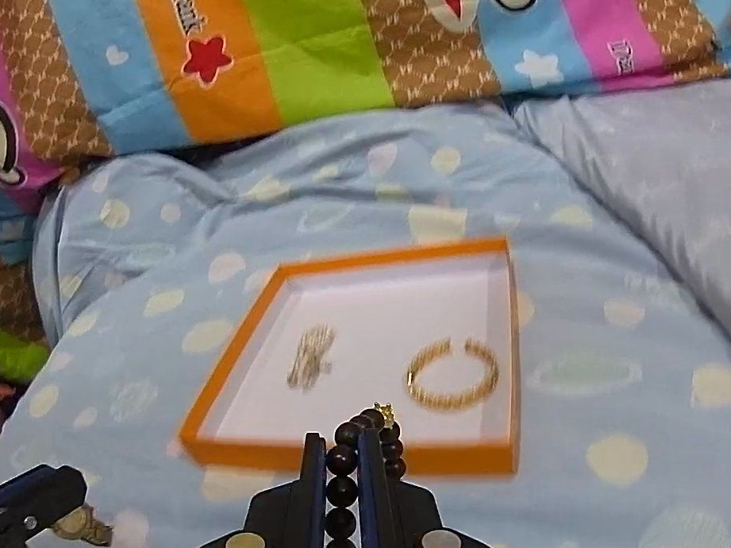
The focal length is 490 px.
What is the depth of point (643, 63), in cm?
52.7
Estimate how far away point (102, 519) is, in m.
0.30
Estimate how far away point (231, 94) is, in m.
0.59
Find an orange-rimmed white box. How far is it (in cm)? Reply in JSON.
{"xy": [386, 305], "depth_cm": 39.8}
